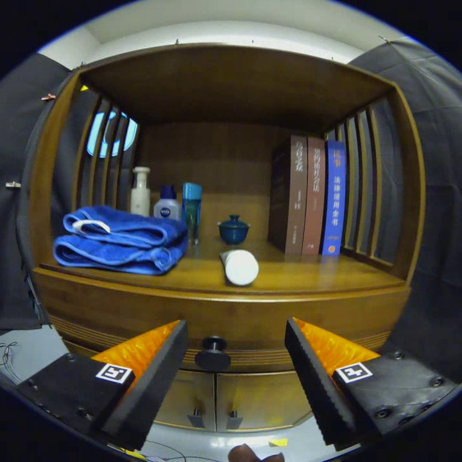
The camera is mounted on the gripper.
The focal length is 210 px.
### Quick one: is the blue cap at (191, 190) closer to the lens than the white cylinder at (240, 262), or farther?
Farther.

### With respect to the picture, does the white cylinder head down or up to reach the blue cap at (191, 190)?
Up.

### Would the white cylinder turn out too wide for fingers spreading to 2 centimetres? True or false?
True.

